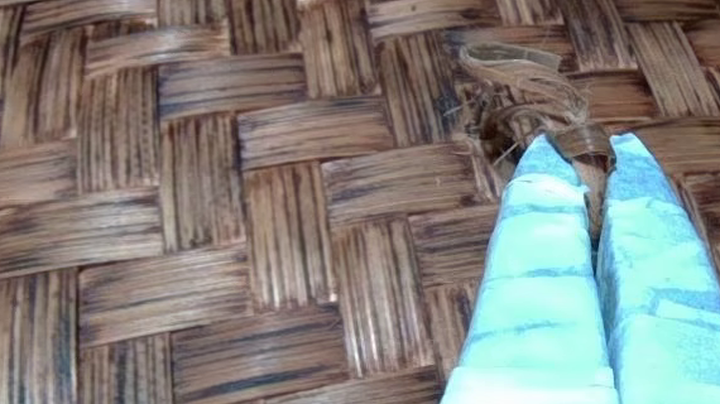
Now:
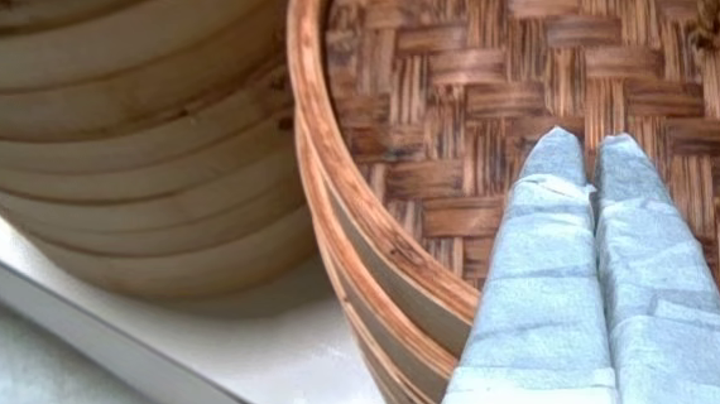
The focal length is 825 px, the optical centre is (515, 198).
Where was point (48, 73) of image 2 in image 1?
out of view
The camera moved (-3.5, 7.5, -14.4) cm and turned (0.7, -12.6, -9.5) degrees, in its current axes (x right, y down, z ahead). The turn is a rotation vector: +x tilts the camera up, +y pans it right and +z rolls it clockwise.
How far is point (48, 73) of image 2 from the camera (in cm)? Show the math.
In image 1: out of view, so can't triangulate
Depth by eye ≈ 31.6 cm
